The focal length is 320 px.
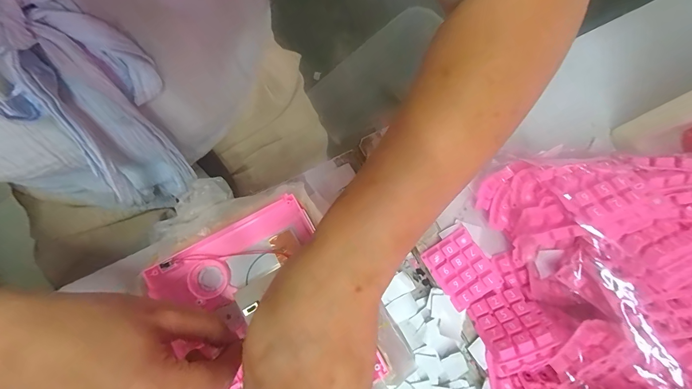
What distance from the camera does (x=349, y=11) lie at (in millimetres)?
1065

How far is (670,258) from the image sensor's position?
0.217 metres

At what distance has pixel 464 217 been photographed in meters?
0.314

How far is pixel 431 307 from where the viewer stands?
290mm

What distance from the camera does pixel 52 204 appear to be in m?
0.360

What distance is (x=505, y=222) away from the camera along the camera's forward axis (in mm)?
291

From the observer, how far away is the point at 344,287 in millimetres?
190

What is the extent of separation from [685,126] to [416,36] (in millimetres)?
654

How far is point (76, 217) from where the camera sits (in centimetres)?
36.0

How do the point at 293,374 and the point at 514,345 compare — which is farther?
the point at 514,345

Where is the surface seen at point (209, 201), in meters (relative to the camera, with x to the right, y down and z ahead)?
(-0.119, 0.006, 0.283)

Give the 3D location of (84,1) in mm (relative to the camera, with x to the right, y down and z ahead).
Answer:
(-134, -99, 166)

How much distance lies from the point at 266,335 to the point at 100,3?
198 millimetres

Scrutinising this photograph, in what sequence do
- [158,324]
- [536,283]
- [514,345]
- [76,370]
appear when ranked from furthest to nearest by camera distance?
[536,283] → [514,345] → [158,324] → [76,370]

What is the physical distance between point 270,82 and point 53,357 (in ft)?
1.038

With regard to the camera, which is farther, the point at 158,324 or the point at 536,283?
the point at 536,283

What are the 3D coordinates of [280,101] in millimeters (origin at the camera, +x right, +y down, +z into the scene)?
(-81, -115, 401)

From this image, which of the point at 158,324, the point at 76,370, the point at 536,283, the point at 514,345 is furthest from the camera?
the point at 536,283

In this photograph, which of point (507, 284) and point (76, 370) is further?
point (507, 284)

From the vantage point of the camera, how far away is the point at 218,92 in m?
0.250

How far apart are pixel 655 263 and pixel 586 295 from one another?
56mm

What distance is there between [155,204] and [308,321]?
0.266 metres

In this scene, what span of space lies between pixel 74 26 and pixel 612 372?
15.86 inches
